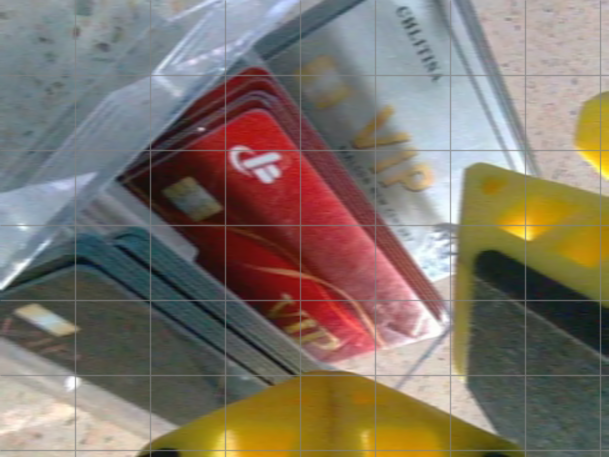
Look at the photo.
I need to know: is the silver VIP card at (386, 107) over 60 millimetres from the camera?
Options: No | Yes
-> Yes
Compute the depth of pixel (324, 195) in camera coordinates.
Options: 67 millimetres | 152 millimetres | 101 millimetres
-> 101 millimetres
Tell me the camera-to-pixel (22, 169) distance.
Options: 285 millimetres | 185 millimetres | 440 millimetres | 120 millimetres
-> 120 millimetres
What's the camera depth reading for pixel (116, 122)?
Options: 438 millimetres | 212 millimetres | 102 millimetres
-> 102 millimetres
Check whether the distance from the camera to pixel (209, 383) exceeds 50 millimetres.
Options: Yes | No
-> Yes
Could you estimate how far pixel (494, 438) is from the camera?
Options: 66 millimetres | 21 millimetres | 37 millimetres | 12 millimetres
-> 66 millimetres
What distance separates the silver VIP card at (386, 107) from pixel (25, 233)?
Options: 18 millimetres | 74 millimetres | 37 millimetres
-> 74 millimetres
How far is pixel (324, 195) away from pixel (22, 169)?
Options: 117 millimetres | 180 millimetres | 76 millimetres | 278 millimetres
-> 76 millimetres
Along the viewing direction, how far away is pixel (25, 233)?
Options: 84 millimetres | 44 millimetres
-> 84 millimetres
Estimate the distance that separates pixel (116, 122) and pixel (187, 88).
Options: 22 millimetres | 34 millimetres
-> 22 millimetres
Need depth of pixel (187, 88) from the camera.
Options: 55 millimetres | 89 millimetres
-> 89 millimetres
